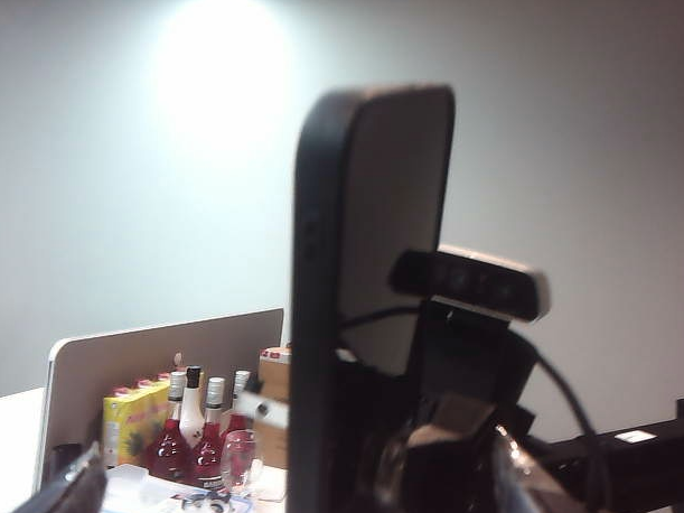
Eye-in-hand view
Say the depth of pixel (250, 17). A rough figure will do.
roughly 2.13 m

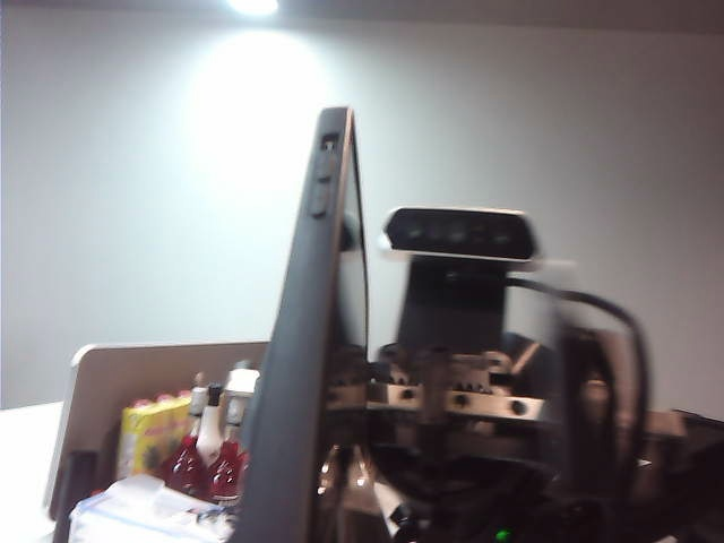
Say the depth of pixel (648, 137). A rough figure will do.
roughly 1.83 m

